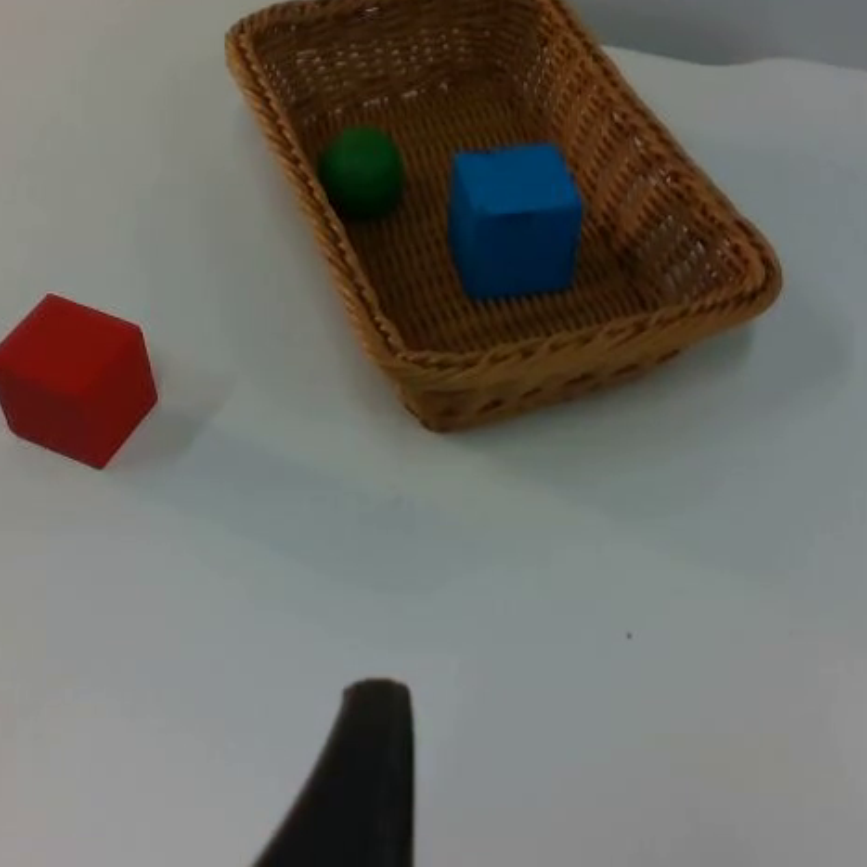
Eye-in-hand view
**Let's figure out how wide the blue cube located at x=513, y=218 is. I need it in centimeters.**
6.5 cm

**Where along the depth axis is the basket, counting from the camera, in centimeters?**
45.6 cm

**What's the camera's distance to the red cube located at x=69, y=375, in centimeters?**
47.1 cm

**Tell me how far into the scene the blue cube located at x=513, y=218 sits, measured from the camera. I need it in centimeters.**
51.0 cm

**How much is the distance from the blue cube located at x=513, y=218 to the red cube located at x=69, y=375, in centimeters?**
20.7 cm

